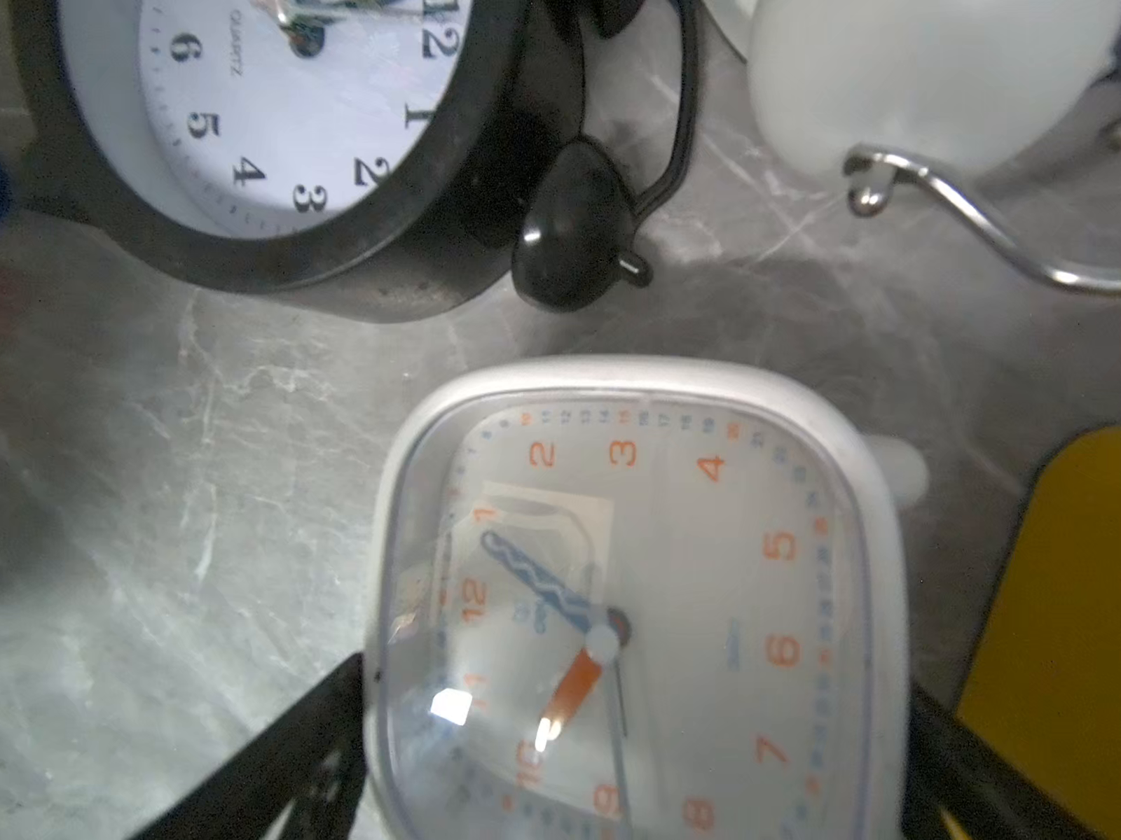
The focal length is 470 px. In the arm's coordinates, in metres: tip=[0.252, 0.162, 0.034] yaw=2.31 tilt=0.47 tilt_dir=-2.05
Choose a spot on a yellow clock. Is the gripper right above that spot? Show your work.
Yellow clock: at (1110, 619)
Spot straight below the gripper: (620, 618)
Gap right in the image ≈ 0.089 m
Gap up in the image ≈ 0.018 m
Image right, in the arm's axes = (cos(yaw), sin(yaw)) = (cos(2.31), sin(2.31)) = (-0.674, 0.739)
Image up, in the arm's axes = (-sin(yaw), cos(yaw)) = (-0.739, -0.674)
Move = gap right × image right + gap up × image up = 0.089 × (-0.674, 0.739) + 0.018 × (-0.739, -0.674) = (-0.073, 0.054) m
New position = tip + move = (0.252, 0.162) + (-0.073, 0.054) = (0.179, 0.216) m
Distance to move = √((-0.073)² + 0.054²) = 0.091 m
Lined up (within 0.02 m)? 0.091 ≥ 0.02, so no
